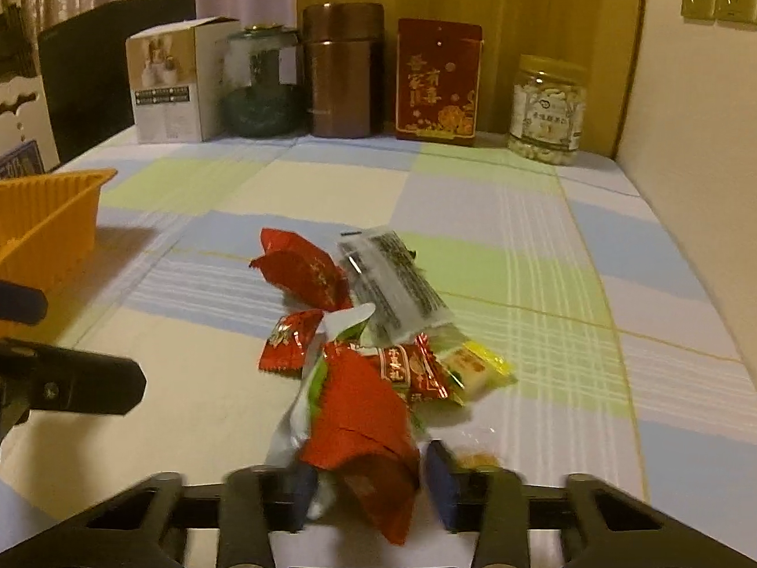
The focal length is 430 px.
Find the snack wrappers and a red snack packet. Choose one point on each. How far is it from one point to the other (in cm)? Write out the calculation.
Snack wrappers: pixel (304, 276), depth ≈ 25.2 cm
Red snack packet: pixel (368, 432), depth ≈ 14.0 cm
Offset across the image ≈ 7.9 cm
Depth offset = 25.2 − 14.0 = 11.2 cm
Distance = √(offset across the image² + depth offset²) = √(7.9² + 11.2²) = 13.7 cm
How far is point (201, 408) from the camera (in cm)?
20.7
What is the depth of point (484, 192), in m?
0.412
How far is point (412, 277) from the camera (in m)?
0.247
